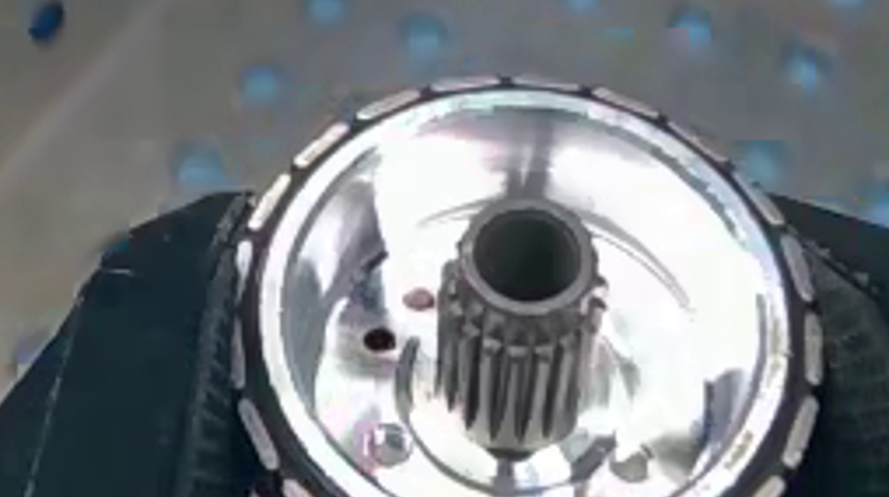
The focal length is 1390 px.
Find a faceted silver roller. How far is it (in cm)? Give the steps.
Pixel: (530, 330)
Edge pixels: (239, 373), (815, 407)
Size in the image = √((815 - 239)² + (407 - 373)²) = 577 px
Real size ≈ 3.3 cm
Distance = focal length · real size / size in the image = 1390 · 3.3 / 577 = 7.9 cm
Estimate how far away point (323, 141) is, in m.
0.092
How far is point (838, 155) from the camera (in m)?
0.200
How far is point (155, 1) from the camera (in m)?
0.223
